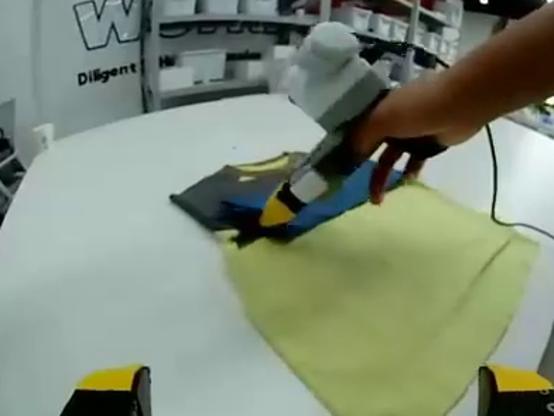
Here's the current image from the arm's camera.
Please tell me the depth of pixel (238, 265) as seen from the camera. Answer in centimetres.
Its depth is about 27.8 centimetres.
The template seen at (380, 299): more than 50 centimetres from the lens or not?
No
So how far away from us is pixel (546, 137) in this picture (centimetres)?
Estimated at 121.0 centimetres.
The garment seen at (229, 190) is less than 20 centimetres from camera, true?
No
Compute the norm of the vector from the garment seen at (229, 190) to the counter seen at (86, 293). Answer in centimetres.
That's roughly 23.3 centimetres.
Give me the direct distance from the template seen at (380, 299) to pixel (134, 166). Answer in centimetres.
My estimate is 48.7 centimetres.
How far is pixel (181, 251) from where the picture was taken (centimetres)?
Estimated at 30.3 centimetres.
